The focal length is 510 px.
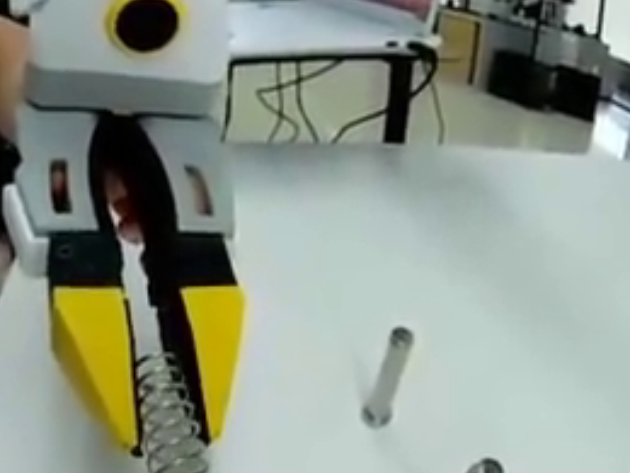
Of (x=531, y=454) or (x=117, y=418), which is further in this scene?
(x=531, y=454)

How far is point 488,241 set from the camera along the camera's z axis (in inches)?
18.36

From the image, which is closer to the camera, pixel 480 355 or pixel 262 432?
pixel 262 432

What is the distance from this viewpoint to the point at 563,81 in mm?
4472

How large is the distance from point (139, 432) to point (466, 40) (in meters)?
5.055

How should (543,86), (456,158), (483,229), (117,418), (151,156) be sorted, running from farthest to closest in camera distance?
1. (543,86)
2. (456,158)
3. (483,229)
4. (151,156)
5. (117,418)

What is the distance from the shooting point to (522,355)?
32.8 cm

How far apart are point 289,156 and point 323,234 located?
18.3 centimetres

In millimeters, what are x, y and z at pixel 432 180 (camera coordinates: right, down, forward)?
(137, -64, 578)

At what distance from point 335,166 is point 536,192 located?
25.7 centimetres

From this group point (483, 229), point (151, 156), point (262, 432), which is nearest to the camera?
point (151, 156)

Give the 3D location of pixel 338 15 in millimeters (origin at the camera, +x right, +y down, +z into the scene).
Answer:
(43, -279, 617)

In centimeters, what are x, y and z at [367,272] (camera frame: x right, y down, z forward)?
(4.0, 2.7, 39.3)

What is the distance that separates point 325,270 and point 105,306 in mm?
257

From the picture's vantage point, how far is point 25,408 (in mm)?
231

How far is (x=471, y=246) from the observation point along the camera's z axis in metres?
0.453

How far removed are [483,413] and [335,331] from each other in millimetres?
109

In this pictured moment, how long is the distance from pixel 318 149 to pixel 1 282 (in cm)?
40.2

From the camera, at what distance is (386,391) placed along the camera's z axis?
253 millimetres

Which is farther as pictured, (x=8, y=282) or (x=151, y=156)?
(x=8, y=282)

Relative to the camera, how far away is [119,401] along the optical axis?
0.130m

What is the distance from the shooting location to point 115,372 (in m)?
0.134

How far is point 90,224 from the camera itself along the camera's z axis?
6.19 inches
